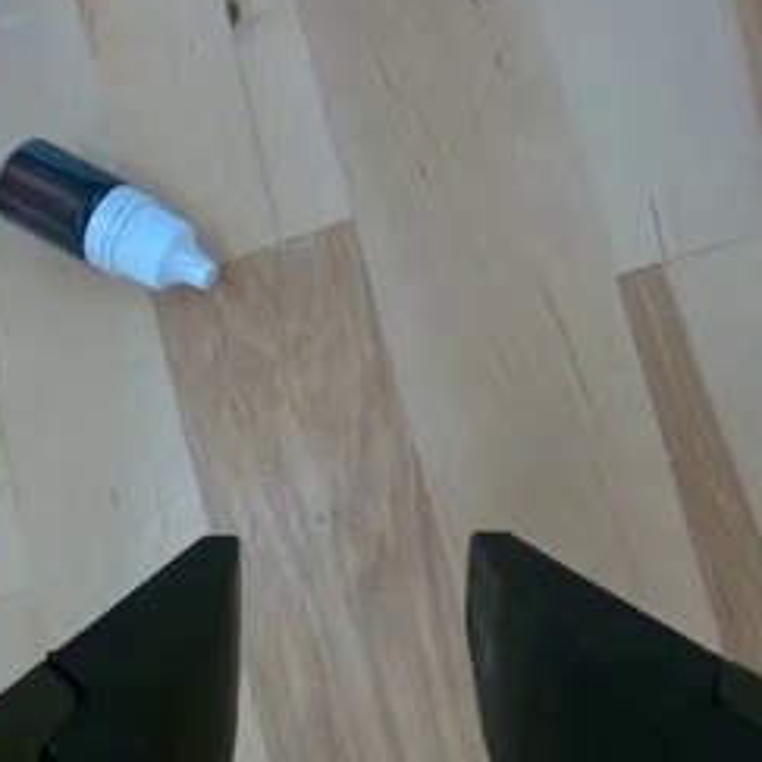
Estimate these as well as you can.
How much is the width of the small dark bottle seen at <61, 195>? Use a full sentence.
A gripper closing on the small dark bottle seen at <61, 195> needs an opening of about 16 millimetres.
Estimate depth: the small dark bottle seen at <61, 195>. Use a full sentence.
In camera coordinates, the small dark bottle seen at <61, 195> has a depth of 203 millimetres.
